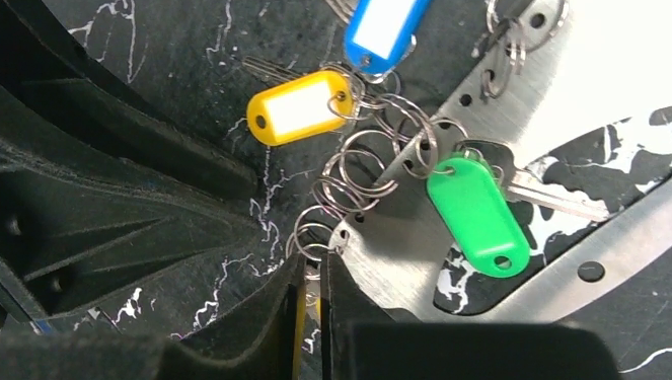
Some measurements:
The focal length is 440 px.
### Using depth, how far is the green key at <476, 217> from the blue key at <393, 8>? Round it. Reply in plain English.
From the green key at <476, 217> to the blue key at <393, 8> it is 7 cm.

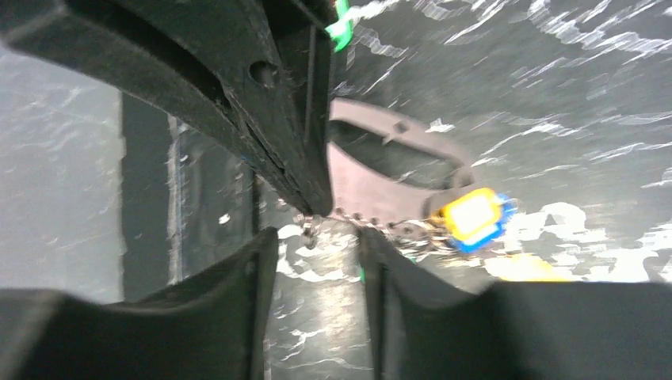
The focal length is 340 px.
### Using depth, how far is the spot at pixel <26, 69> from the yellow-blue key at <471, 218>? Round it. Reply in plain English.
From the spot at pixel <26, 69> to the yellow-blue key at <471, 218> it is 41 cm.

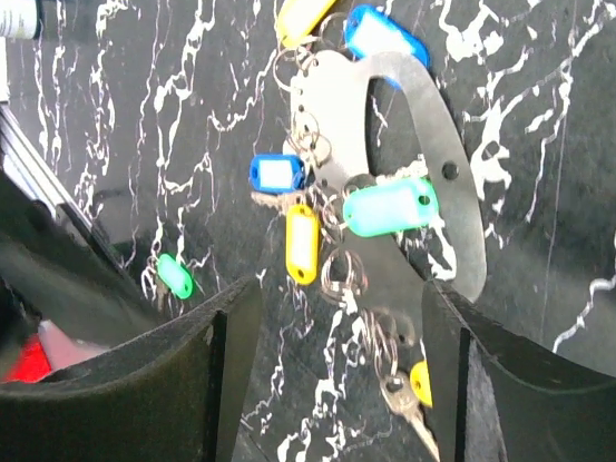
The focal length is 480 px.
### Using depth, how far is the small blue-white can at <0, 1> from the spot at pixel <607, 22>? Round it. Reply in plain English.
From the small blue-white can at <0, 1> to the spot at pixel <607, 22> it is 54 cm.

